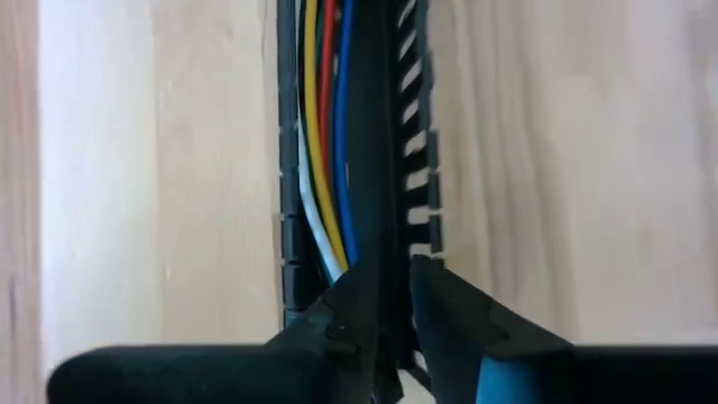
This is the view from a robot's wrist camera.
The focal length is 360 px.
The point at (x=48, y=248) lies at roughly 6 inches from the camera.
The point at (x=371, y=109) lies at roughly 6 inches from the camera.
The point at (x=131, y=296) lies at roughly 6 inches from the camera.
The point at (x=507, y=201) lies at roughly 7 inches from the camera.
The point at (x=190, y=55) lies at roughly 6 inches from the camera.
